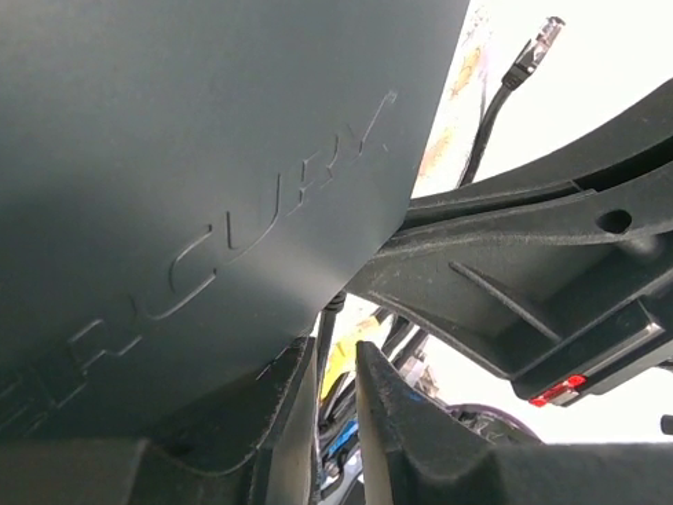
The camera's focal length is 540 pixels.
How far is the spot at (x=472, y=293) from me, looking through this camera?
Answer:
Roughly 17.5 cm from the viewpoint.
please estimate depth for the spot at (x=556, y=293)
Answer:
About 17.9 cm.
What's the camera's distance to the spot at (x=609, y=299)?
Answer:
Depth: 16.7 cm.
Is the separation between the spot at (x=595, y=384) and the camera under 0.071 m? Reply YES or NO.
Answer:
NO
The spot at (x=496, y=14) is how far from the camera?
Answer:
Looks like 21.5 cm.
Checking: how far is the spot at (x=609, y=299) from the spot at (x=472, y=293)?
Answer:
Looks like 4.2 cm.
